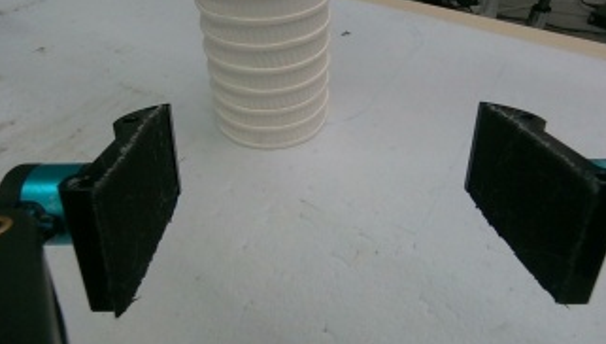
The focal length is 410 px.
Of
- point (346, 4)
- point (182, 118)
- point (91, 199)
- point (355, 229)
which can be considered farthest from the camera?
point (346, 4)

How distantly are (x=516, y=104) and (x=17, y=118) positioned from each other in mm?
365

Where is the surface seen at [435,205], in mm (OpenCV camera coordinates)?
(74, 18, 234)

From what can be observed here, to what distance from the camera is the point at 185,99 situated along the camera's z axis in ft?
1.007

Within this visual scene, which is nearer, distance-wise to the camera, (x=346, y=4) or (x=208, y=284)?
(x=208, y=284)

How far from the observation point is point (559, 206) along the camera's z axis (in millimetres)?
82

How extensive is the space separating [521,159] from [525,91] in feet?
0.839

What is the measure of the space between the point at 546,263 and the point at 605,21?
212.8cm

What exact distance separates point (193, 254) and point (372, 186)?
10.8 cm

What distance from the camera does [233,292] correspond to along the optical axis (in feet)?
0.643

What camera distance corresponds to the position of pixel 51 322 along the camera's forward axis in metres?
0.051

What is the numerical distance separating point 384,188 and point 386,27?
0.207m

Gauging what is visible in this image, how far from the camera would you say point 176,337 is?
0.181 metres

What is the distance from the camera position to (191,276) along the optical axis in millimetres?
202

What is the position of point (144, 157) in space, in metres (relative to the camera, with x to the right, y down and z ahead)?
(-0.036, -0.003, 0.092)

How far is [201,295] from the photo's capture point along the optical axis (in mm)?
195

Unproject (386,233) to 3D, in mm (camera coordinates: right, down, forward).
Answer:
(44, 32, 220)

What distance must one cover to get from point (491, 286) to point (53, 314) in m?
0.193

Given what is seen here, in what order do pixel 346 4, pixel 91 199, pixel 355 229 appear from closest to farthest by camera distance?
pixel 91 199 → pixel 355 229 → pixel 346 4

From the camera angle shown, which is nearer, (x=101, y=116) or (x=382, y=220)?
(x=382, y=220)

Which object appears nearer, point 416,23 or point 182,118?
point 182,118

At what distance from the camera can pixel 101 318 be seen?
187mm

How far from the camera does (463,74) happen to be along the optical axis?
32.8 cm
